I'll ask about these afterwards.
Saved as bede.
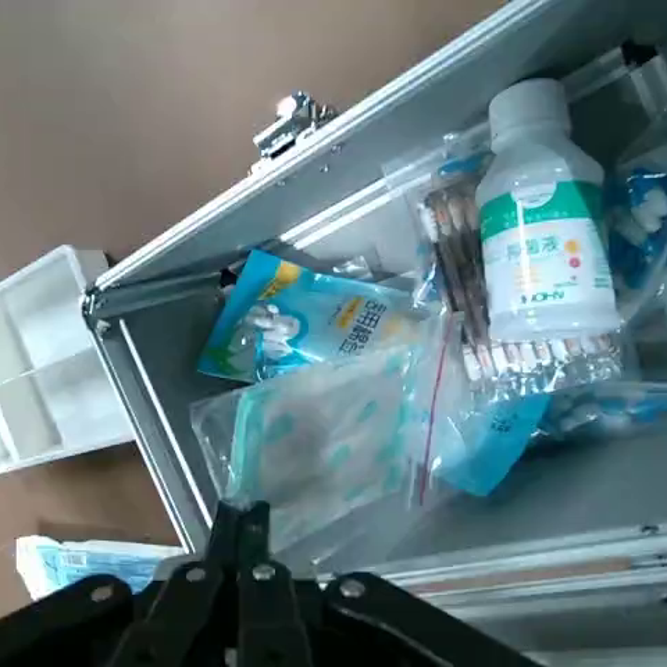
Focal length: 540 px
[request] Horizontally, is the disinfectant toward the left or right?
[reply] right
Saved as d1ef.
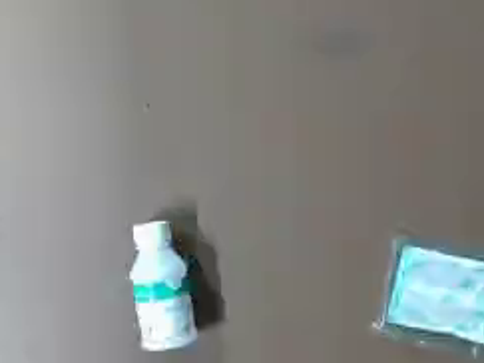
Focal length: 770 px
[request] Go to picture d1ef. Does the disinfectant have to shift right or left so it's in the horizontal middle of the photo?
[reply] right
